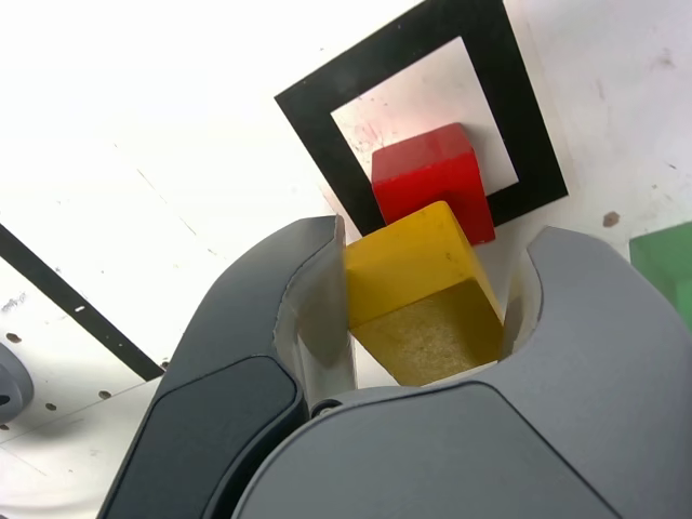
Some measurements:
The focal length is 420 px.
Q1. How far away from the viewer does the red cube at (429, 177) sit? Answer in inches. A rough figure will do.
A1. ~6 inches.

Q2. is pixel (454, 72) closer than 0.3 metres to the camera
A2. Yes.

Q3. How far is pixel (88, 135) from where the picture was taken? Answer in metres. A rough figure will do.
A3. ~0.20 metres.

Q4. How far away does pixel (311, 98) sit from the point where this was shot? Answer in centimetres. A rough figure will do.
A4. ~18 centimetres.

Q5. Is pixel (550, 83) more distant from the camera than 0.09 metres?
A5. Yes.

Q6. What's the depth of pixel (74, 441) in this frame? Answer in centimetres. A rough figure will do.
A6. ~34 centimetres.

